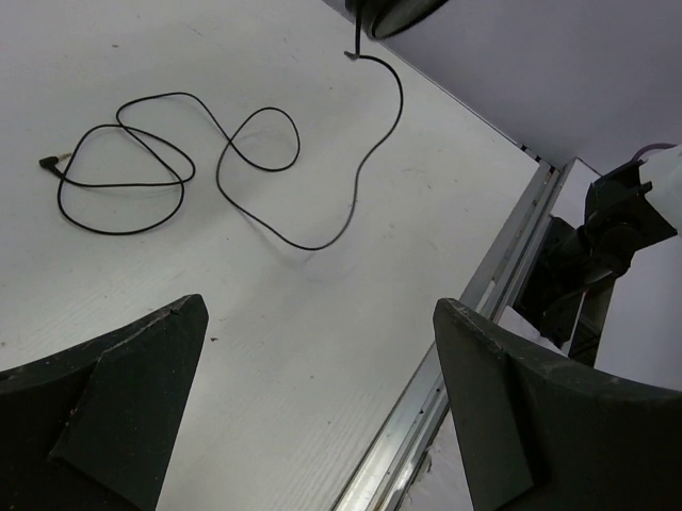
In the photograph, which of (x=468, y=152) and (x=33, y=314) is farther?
(x=468, y=152)

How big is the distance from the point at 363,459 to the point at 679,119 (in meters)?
0.665

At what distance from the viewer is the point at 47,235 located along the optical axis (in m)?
0.331

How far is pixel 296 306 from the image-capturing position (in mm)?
376

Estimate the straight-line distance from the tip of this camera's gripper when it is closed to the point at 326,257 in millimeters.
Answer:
270

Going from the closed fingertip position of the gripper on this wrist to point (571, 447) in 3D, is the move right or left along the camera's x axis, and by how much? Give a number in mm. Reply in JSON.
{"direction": "right", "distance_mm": 42}

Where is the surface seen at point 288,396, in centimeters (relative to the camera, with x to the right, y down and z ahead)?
(-3.5, 10.8, 33.0)

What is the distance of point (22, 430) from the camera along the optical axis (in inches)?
2.54

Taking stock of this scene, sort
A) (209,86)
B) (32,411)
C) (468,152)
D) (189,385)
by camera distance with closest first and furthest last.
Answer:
(32,411) → (189,385) → (209,86) → (468,152)

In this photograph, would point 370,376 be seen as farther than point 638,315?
No

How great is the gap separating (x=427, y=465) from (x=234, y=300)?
20.9cm

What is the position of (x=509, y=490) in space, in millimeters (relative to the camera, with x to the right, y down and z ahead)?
(37, 48, 86)

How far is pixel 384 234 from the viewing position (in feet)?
1.514

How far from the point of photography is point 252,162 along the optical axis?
1.481ft

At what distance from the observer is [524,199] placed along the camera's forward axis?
0.602m

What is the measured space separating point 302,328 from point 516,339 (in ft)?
0.909

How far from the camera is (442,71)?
729 mm

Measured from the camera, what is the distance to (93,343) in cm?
9.9

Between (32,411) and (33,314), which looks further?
(33,314)

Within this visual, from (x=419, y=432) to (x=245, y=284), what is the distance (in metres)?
0.196

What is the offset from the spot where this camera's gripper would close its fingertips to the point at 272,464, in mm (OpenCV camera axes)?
(-38, 131, 150)

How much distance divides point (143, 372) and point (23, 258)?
0.936 feet

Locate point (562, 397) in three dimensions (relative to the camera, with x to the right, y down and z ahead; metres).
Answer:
(0.036, 0.022, 0.066)

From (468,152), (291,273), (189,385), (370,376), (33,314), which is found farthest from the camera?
(468,152)

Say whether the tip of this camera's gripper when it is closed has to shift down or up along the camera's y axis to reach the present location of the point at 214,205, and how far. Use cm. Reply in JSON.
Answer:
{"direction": "up", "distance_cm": 6.9}

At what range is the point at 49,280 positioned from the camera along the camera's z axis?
1.030ft

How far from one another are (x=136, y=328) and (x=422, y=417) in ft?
1.006
